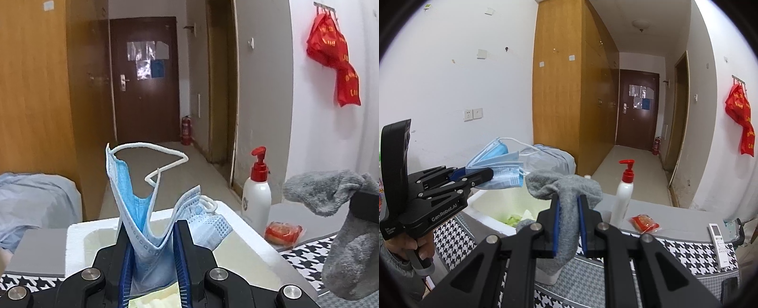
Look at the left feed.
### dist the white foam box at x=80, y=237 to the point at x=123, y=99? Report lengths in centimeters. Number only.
366.9

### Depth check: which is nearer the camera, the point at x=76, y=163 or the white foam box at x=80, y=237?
white foam box at x=80, y=237

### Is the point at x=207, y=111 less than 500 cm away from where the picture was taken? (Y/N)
Y

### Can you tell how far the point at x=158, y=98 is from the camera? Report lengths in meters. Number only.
3.761

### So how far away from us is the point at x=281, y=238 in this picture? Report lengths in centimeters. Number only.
43.3

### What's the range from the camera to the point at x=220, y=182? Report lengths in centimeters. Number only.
253.6

